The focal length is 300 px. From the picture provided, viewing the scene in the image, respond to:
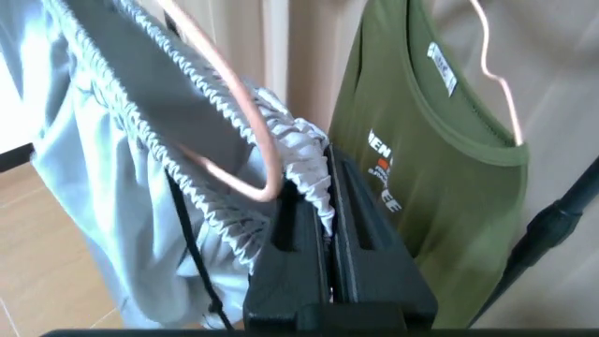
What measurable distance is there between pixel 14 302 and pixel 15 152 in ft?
2.989

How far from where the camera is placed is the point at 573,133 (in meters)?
0.431

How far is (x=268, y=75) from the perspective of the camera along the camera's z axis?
2.424ft

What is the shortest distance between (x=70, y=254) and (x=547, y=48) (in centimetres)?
152.5

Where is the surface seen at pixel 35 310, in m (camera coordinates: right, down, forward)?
(-0.893, 0.478, 1.019)

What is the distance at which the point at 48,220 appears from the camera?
129.2 centimetres

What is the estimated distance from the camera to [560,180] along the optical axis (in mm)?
480

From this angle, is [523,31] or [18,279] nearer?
[523,31]

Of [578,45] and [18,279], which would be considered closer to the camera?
[578,45]

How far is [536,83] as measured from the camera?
420 millimetres

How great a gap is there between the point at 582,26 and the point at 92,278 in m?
1.439

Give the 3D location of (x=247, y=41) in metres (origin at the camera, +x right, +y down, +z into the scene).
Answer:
(-0.117, -0.294, 0.699)

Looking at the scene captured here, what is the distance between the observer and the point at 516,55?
1.381 ft

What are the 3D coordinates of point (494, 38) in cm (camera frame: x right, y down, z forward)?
(28.0, -18.7, 43.0)

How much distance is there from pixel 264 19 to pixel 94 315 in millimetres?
1076

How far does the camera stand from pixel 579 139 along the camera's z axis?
1.415 feet

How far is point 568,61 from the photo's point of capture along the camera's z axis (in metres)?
0.386

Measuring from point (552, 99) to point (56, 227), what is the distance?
1.650 metres

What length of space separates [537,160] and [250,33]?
0.605 metres

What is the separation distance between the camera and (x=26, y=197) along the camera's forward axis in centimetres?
139.1
